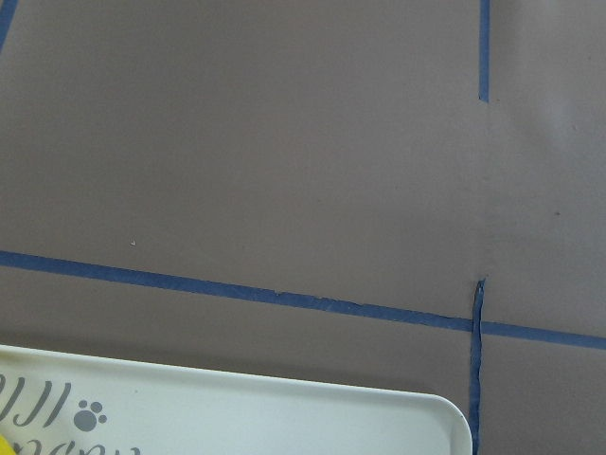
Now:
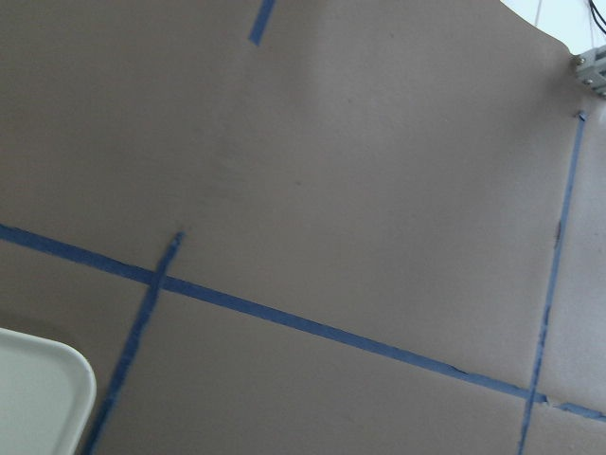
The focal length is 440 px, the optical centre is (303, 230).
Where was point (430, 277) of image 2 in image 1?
out of view
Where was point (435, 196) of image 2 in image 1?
out of view
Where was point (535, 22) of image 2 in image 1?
out of view
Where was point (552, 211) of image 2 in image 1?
out of view
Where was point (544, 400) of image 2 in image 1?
out of view
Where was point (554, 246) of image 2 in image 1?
out of view
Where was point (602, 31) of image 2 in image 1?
out of view
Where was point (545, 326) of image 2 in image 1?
out of view
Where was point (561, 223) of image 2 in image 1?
out of view
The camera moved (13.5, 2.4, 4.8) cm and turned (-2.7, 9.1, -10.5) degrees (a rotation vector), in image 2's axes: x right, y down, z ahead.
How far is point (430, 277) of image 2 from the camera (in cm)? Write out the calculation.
Match in image 1: out of view, so can't triangulate
Estimated depth ≈ 41.0 cm
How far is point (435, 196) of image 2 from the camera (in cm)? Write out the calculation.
Match in image 1: out of view, so can't triangulate
Estimated depth ≈ 42.3 cm
